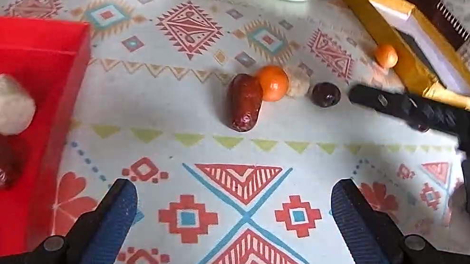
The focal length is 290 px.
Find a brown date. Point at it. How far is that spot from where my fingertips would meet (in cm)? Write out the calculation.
Where the fingertips would meet: pixel (234, 179), depth ≈ 13.1 cm
Brown date: pixel (244, 90), depth ≈ 22.6 cm
Ahead = object depth − fingertip depth = 22.6 − 13.1 = 9.5 cm
Right of the fingertips ≈ 0.8 cm
Down from the fingertips ≈ -4.5 cm
Distance = √(ahead² + right² + down²) = √(9.5² + 0.8² + (-4.5)²) = 10.5 cm
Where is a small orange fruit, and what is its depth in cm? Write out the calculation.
Location: (273, 81)
Opposite edges: (268, 65), (279, 100)
Span in pixels = √((279 − 268)² + (100 − 65)²) = 37 px
True span ≈ 3.2 cm
Depth = focal length × true span ÷ span in pixels = 290 × 3.2 ÷ 37 = 25.1 cm
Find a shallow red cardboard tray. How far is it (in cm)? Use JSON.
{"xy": [7, 221], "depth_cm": 12.6}
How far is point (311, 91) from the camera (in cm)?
29.9
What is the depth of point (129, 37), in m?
0.27
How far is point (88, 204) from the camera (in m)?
0.16
